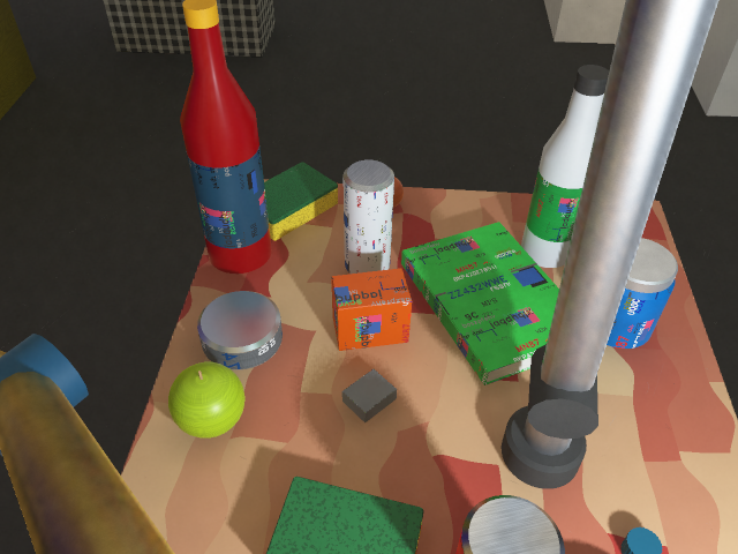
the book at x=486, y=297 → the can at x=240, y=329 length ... 263 millimeters
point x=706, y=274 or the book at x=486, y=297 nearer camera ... The book at x=486, y=297
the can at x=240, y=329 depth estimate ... 677 millimeters
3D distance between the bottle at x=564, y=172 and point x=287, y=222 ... 324 millimeters
